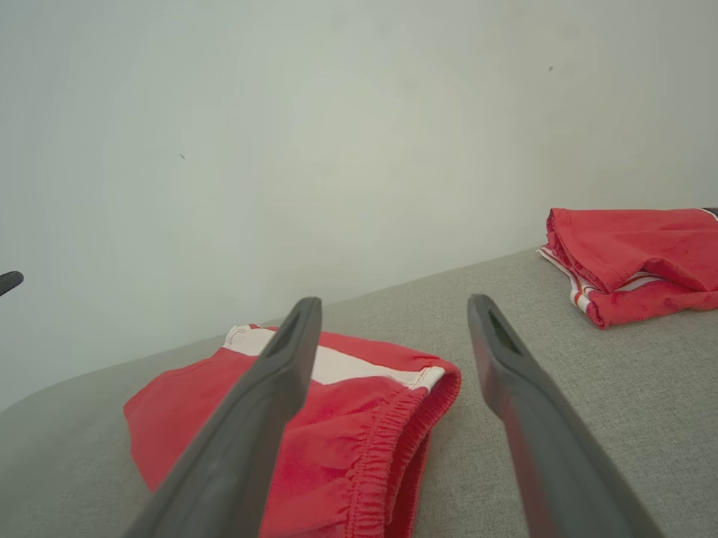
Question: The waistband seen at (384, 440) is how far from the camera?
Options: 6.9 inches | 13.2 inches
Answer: 6.9 inches

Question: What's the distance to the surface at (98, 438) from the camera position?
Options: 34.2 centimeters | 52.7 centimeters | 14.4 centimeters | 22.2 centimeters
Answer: 34.2 centimeters

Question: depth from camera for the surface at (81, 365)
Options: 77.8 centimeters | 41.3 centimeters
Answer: 77.8 centimeters

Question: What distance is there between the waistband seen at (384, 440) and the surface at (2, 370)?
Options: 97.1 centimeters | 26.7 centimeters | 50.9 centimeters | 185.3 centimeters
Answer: 97.1 centimeters

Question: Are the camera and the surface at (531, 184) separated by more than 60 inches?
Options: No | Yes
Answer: No

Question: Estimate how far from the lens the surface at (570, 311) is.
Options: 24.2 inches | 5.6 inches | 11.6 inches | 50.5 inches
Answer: 11.6 inches

